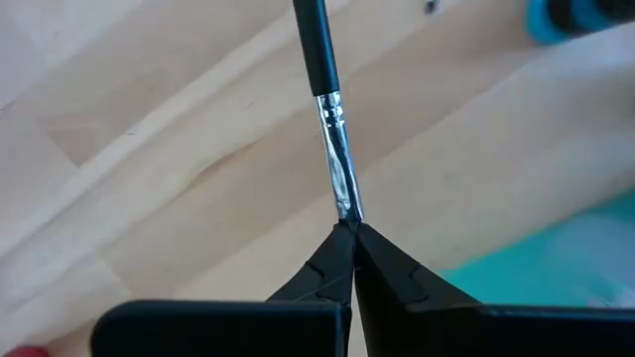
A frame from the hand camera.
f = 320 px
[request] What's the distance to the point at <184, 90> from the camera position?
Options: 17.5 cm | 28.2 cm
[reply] 17.5 cm
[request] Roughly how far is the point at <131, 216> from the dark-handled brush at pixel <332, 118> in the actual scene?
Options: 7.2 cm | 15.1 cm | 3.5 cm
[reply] 15.1 cm
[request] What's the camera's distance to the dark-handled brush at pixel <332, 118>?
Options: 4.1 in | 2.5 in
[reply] 4.1 in
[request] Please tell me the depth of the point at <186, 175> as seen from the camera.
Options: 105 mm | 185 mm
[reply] 185 mm
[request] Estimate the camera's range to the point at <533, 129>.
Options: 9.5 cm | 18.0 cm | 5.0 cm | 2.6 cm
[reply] 18.0 cm
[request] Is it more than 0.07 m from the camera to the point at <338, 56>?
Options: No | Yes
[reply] Yes
